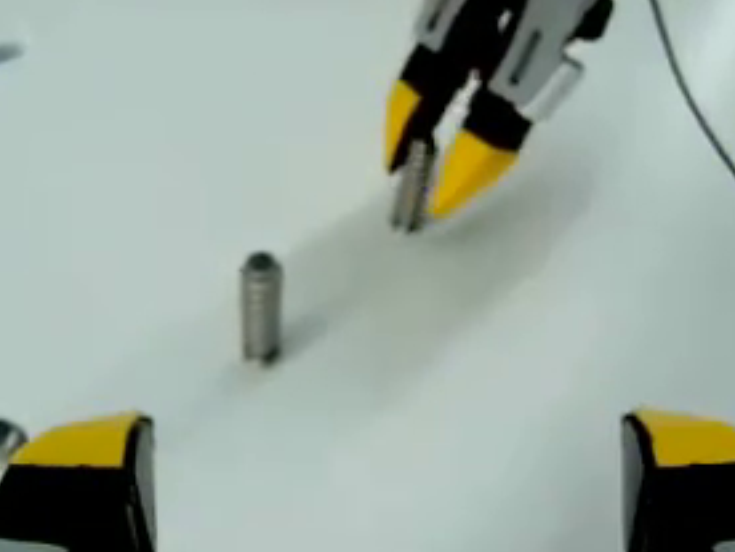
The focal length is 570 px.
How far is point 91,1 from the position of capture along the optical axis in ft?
1.499

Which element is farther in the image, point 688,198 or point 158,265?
point 688,198

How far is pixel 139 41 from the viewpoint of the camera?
40.9cm

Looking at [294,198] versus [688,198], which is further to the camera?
[688,198]

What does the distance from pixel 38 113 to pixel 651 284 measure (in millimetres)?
404

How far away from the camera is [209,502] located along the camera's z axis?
19.3 centimetres

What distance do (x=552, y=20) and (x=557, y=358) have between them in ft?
0.507

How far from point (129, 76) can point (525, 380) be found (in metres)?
0.337

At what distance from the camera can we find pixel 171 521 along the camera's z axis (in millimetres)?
184

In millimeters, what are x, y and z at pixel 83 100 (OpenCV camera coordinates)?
(-200, -114, 346)

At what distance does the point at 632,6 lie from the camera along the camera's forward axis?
2.232 ft

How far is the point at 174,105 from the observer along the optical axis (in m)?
0.355

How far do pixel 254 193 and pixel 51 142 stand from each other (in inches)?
5.49

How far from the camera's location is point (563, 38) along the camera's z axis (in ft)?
0.676

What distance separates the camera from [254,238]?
28.6 cm

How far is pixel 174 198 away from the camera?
29.5 cm

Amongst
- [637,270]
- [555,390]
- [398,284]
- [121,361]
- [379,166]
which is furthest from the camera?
[379,166]

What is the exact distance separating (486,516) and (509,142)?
158mm

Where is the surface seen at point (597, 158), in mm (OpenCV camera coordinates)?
(169, -80, 382)

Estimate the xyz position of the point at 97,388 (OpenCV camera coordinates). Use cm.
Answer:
(-11.1, 5.1, 21.4)

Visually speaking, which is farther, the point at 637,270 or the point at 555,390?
the point at 637,270

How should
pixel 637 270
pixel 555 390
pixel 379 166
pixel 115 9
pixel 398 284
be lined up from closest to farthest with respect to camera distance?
pixel 555 390
pixel 398 284
pixel 637 270
pixel 379 166
pixel 115 9

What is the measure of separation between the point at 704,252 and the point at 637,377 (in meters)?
0.127
